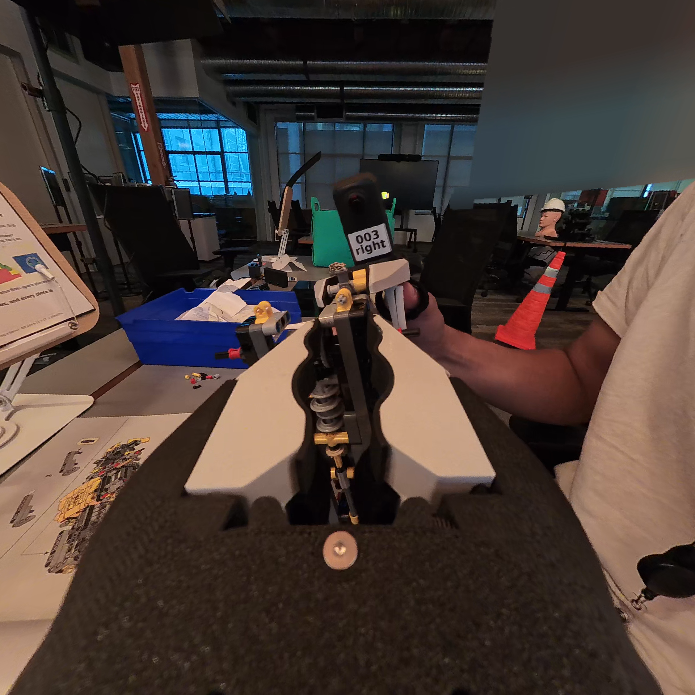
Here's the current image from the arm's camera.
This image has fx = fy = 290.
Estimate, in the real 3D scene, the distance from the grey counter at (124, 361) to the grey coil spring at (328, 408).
about 621 millimeters
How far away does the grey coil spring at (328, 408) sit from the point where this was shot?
about 151 millimeters
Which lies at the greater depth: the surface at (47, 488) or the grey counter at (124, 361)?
the grey counter at (124, 361)
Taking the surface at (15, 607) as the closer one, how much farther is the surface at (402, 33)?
about 3517 millimeters
